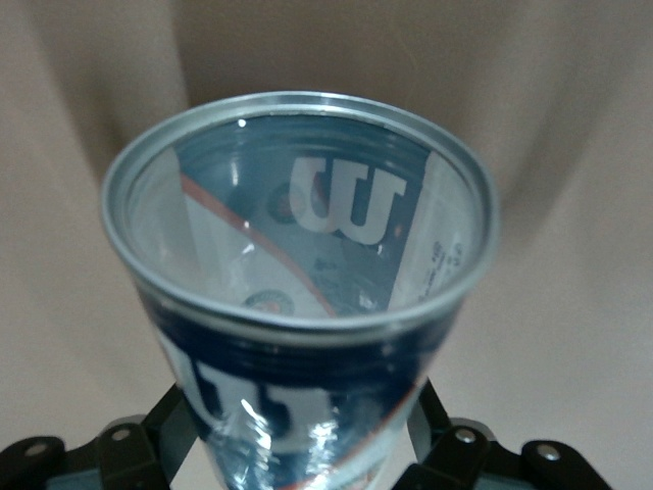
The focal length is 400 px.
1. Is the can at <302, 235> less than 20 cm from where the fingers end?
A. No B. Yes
B. Yes
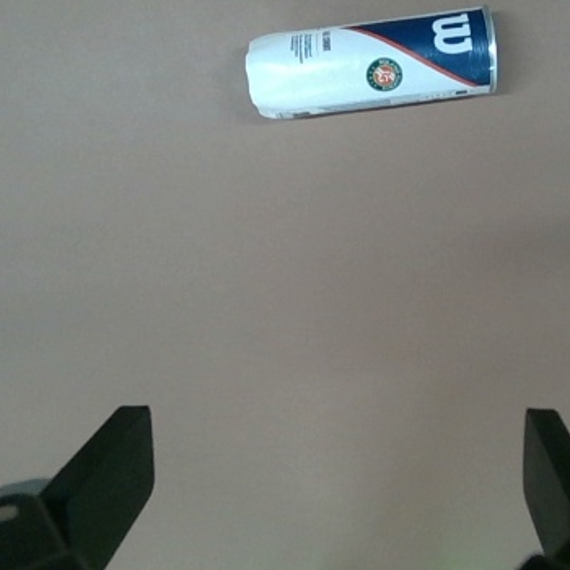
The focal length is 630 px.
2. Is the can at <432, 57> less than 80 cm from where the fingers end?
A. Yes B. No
A. Yes
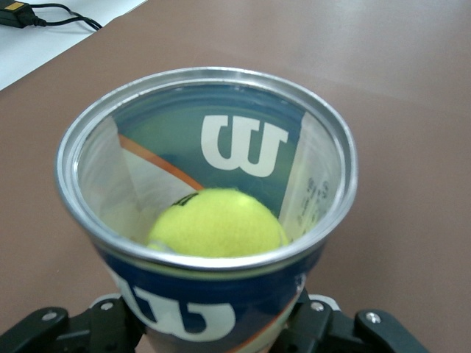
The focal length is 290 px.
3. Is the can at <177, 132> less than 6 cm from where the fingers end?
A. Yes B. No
B. No
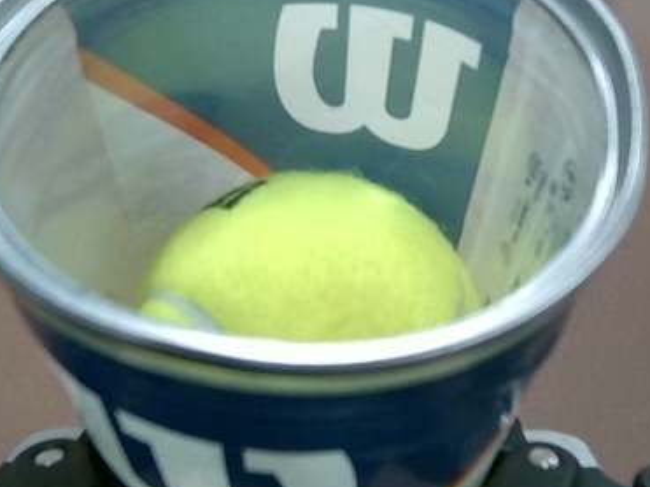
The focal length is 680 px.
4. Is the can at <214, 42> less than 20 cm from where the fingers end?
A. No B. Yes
B. Yes
